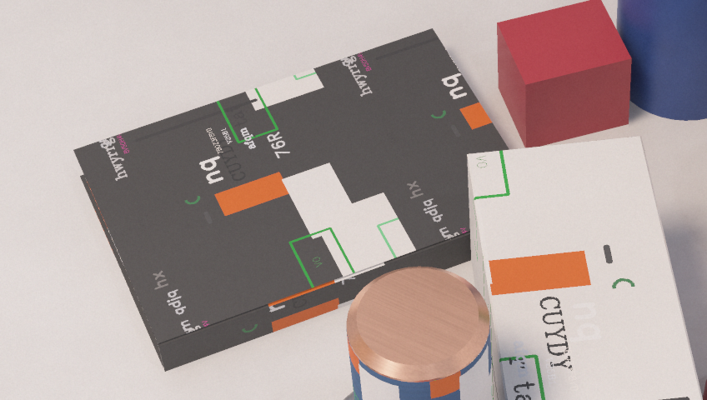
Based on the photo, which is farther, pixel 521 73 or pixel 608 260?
pixel 521 73

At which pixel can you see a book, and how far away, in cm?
(290,195), 95.7 cm

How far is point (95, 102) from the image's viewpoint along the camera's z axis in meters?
1.03

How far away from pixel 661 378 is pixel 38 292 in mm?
304

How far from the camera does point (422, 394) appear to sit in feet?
2.47

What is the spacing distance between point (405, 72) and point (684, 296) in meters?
0.18

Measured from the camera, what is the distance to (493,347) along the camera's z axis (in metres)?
0.85

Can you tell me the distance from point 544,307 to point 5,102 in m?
0.33

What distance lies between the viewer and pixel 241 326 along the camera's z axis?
0.92 meters

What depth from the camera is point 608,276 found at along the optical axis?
0.84 m

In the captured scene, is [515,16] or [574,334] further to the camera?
[515,16]

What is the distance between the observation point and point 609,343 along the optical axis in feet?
2.69

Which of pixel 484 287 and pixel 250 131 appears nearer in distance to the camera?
pixel 484 287

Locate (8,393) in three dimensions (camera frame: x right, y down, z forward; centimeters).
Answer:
(-15.3, 8.6, 91.8)

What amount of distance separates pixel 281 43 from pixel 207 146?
0.308ft

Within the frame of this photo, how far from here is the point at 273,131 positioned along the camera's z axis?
38.73 inches

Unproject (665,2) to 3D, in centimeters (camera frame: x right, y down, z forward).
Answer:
(14.2, -9.0, 94.3)

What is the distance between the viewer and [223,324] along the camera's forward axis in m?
0.91
